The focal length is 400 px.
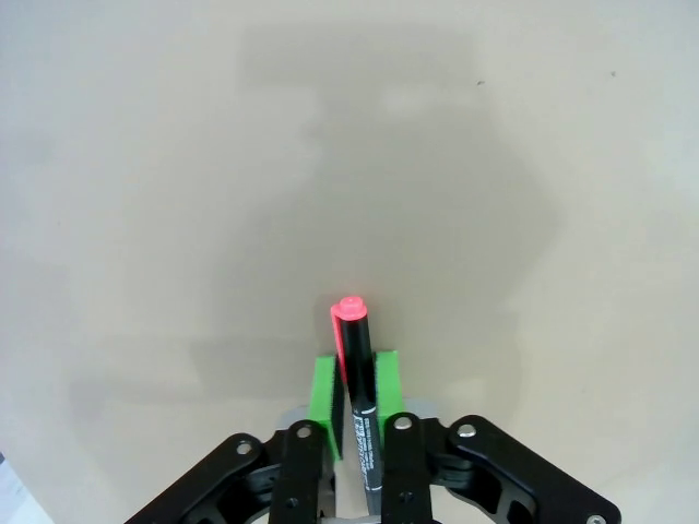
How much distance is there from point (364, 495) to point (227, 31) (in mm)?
219

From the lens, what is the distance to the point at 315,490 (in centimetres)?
8.4

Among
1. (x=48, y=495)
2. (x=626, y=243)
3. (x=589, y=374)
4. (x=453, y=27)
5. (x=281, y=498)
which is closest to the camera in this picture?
(x=281, y=498)

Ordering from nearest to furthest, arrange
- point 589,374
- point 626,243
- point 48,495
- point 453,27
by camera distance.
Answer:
point 453,27
point 626,243
point 589,374
point 48,495

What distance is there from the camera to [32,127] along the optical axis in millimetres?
123

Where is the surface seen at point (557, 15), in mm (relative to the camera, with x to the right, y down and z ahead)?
(74, -92, 108)

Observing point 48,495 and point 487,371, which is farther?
point 48,495

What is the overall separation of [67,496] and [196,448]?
167mm

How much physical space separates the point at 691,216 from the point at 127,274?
0.817ft

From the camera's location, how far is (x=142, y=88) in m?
0.120

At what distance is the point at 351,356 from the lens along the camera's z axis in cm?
14.4

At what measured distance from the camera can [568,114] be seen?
12.1 cm

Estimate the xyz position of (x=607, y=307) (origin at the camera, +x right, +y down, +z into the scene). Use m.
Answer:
(0.111, 0.015, 0.147)

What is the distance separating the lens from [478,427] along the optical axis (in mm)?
102

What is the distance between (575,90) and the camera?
117 mm

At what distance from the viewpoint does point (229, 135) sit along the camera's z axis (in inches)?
5.00

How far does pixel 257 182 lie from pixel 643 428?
0.791ft

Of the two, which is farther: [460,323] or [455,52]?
[460,323]

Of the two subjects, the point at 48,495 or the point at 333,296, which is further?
the point at 48,495

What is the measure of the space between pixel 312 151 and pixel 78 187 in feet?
0.328

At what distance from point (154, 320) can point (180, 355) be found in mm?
19

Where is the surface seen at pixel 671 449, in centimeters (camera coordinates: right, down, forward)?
(21.4, 11.9, 18.3)

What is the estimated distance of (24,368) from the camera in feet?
0.550
